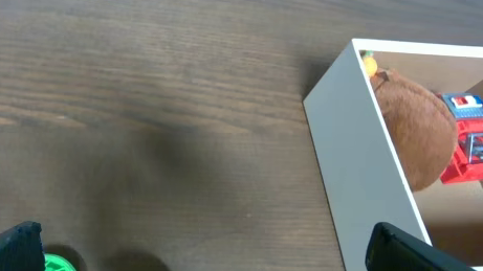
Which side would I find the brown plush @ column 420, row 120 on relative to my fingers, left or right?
right
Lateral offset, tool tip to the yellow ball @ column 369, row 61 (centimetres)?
right 14.9 centimetres
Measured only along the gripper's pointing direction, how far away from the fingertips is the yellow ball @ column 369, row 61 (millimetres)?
222 millimetres
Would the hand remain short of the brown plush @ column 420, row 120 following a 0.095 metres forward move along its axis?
yes
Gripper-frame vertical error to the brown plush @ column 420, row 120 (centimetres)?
down 4.9 centimetres
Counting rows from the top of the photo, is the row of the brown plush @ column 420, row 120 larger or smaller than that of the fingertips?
smaller
